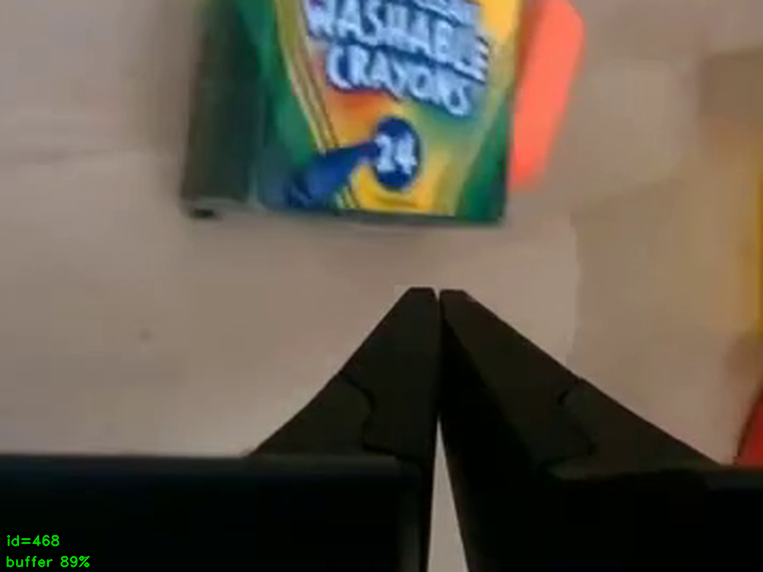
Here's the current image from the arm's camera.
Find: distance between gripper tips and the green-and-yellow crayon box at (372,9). approximately 69 millimeters
